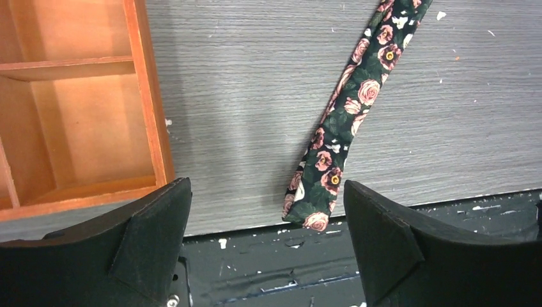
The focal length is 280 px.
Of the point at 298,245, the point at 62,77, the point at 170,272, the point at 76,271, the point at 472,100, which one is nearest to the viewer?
the point at 76,271

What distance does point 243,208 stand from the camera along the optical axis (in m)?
0.249

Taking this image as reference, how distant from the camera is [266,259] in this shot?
260mm

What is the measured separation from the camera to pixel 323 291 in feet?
0.913

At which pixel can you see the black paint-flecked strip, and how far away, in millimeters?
[287,256], 265 millimeters

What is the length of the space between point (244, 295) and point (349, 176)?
15.1cm

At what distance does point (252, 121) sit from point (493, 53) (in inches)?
10.59

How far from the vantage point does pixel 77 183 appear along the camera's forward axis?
0.211 meters

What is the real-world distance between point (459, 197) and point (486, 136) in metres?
0.074

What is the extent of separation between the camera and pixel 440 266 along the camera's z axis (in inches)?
2.61

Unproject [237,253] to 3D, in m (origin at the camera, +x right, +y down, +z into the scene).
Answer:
(-0.030, 0.090, 0.252)

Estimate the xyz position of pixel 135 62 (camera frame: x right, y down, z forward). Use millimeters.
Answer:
(-84, -57, 170)

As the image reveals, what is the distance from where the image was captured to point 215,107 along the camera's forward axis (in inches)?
9.11

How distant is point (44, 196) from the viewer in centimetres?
18.8

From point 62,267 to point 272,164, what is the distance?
19.7 centimetres

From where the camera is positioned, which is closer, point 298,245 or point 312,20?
point 312,20

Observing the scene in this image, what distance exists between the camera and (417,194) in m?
0.291

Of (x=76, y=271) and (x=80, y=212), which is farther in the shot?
(x=80, y=212)
